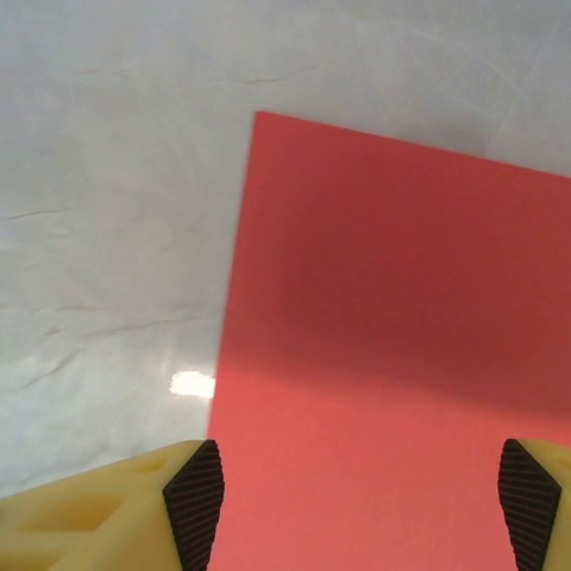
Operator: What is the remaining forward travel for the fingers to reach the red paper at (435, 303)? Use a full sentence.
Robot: The red paper at (435, 303) lies ahead of the gripper tips, along the gripper axis, by 3.1 centimetres.
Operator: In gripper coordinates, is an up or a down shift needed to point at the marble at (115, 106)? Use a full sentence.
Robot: In the gripper's own frame, pointing straight at the marble at (115, 106) requires the gripper to move up.
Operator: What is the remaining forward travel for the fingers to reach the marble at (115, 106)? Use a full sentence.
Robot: The marble at (115, 106) lies ahead of the gripper tips, along the gripper axis, by 5.0 centimetres.
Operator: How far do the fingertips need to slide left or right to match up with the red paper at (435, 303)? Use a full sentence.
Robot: Laterally, the red paper at (435, 303) lies away from the gripper tips by 1.8 centimetres to the right.
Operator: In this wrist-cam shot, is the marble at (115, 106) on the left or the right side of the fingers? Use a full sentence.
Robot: To line up with the marble at (115, 106), the gripper must shift left.
